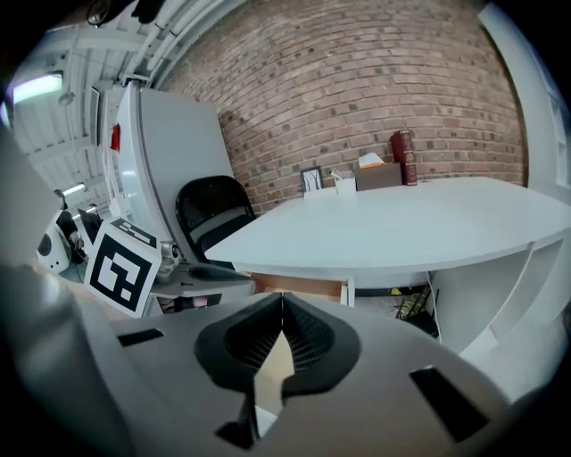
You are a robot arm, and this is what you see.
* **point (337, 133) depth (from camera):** 582 mm
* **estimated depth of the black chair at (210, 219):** 584 mm
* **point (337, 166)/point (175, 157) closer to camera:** point (175, 157)
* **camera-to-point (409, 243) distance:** 164 mm
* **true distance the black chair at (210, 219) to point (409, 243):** 690 mm
